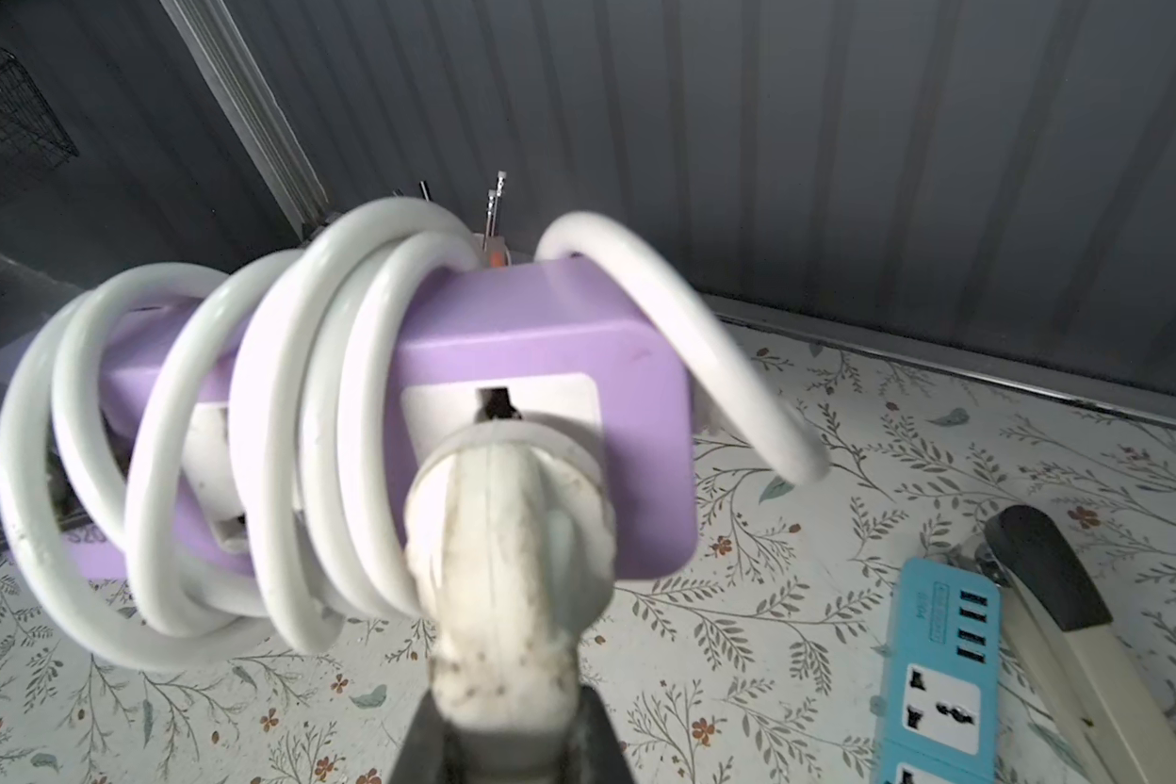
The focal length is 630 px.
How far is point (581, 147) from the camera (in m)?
0.581
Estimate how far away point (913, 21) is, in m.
0.376
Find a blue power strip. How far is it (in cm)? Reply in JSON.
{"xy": [936, 710], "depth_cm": 33.7}
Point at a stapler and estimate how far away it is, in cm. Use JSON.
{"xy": [1082, 658], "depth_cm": 32.0}
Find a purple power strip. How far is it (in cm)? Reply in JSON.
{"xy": [526, 356], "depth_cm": 10.2}
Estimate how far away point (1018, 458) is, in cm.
43.4
